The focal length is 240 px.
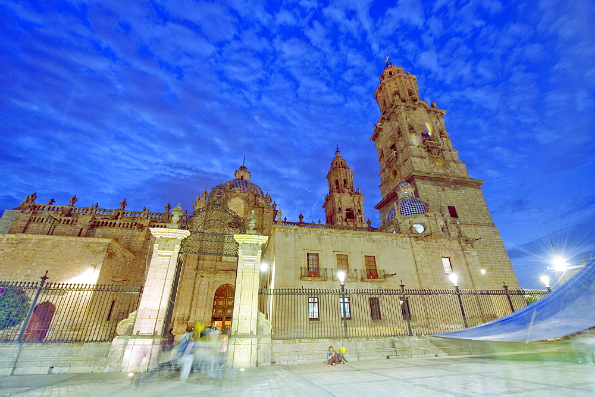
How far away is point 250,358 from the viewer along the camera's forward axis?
28.7 feet

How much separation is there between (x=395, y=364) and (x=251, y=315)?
5.76 meters

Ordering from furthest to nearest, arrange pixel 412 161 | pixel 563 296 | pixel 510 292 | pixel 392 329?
pixel 412 161
pixel 392 329
pixel 510 292
pixel 563 296

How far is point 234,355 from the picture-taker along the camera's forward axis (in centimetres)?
870

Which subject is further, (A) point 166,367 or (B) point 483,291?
(B) point 483,291

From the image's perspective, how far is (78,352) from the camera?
8.30 metres

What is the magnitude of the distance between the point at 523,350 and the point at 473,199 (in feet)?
62.6

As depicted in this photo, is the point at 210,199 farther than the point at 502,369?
Yes

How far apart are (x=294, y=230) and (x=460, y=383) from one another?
42.3 feet

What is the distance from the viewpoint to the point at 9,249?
55.9 ft

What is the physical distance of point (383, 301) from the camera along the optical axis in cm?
1677

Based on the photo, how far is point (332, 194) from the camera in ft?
127

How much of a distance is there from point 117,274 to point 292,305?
48.5ft

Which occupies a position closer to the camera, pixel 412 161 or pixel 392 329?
pixel 392 329

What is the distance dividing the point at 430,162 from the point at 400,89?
14.0 metres

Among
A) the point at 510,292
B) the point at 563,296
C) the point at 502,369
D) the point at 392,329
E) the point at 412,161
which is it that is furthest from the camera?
the point at 412,161

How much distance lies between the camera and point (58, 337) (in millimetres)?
14453

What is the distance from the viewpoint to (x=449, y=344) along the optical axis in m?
11.2

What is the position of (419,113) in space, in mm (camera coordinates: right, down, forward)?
(16722, -11611, 32719)

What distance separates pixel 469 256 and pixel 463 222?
6.76m

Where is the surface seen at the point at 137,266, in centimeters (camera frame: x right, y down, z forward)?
(-1474, 626, 2197)

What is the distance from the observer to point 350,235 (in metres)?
18.7

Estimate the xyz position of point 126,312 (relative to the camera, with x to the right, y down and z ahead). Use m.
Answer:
(-13.36, 8.88, 18.59)
